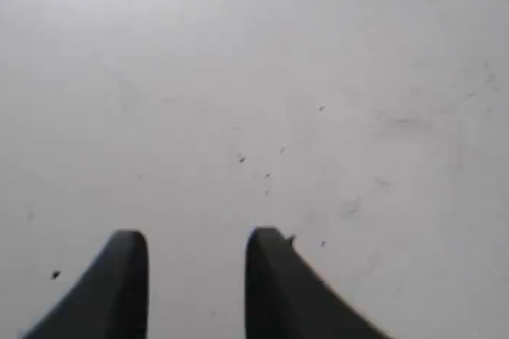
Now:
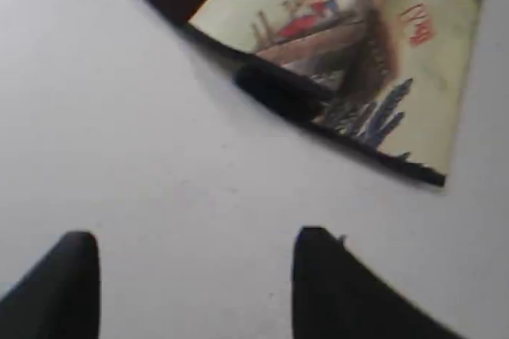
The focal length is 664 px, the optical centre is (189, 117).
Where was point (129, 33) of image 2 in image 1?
out of view
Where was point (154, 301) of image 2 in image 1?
[359, 64]
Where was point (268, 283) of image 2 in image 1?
[451, 75]
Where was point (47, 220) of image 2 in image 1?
out of view
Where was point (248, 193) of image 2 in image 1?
[444, 2]
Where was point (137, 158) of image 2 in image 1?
out of view
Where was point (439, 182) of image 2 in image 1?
out of view
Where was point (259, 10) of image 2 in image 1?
out of view
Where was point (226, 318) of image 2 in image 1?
[414, 93]
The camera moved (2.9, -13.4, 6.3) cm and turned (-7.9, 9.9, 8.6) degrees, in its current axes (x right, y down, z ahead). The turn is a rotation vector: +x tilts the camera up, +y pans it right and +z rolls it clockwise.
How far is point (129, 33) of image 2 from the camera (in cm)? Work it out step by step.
Match in image 1: out of view, so can't triangulate
Depth: about 23.6 cm
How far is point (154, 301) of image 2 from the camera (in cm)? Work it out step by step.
Match in image 1: (359, 64)
Lens distortion: small
Corrected for the turn = (359, 64) rotated by (7.9, -9.9, -8.6) degrees = (227, -43)
Disparity in y = -43 - 301 = -344 px
Pixels from centre = -43 - 117 = -160 px
Depth = (focal length * move down - pixels from centre * move ahead) / disparity = (664 * (-13.4) - (-160) * 6.3) / (-344) = (-8897.6 - (-1008)) / (-344) = -7889.6 / (-344) = 22.9 cm
